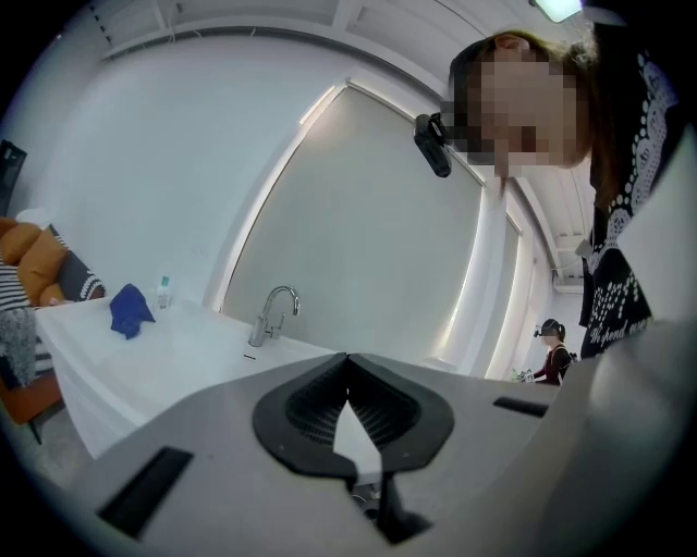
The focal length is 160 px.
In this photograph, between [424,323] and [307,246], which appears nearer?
[307,246]

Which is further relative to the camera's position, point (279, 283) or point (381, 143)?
point (381, 143)

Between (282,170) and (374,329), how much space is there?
103.5cm

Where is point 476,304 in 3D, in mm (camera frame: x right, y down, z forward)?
(1038, 219, 1092)

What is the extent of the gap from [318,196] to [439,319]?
1175mm

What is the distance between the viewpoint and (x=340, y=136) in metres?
0.840

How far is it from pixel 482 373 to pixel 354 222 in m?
2.144

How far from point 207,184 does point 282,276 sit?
54.5cm

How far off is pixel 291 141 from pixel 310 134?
0.182 metres

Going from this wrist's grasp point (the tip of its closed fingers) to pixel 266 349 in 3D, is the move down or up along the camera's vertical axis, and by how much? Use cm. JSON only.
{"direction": "down", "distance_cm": 22.0}

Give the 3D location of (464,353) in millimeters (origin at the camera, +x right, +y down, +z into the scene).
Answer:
(917, 590, 1037)

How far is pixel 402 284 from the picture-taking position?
3.267 feet

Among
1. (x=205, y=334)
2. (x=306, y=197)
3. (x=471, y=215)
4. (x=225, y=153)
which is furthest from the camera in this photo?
(x=471, y=215)

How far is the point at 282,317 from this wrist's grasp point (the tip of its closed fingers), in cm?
57.6

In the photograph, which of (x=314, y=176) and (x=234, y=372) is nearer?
(x=234, y=372)

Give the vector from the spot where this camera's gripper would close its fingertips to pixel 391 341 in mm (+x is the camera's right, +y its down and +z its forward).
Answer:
(289, 361, 884)

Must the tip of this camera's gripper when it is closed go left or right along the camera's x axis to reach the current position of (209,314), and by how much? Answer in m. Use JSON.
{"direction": "left", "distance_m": 0.541}

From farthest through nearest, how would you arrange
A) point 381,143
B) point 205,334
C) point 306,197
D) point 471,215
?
1. point 471,215
2. point 381,143
3. point 306,197
4. point 205,334

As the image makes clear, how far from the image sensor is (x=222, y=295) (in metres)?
0.693

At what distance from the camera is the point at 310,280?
826mm

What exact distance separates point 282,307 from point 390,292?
617mm

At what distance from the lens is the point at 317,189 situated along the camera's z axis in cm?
81.8

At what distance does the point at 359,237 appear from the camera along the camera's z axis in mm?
896

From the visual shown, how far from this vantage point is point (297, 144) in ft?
2.506

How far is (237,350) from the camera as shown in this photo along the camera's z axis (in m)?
0.479

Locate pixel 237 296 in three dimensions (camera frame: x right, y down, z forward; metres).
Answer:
(-0.525, 0.098, 0.722)

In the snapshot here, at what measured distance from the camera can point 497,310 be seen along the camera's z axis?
1.377m
